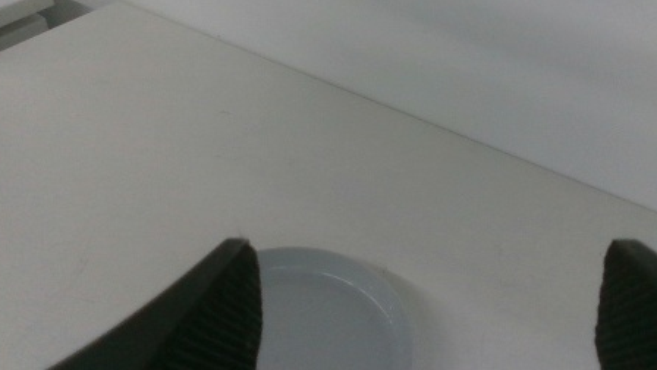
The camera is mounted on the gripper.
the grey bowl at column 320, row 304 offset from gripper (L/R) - 0.071 m to the left.
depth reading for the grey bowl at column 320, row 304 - 0.525 m.
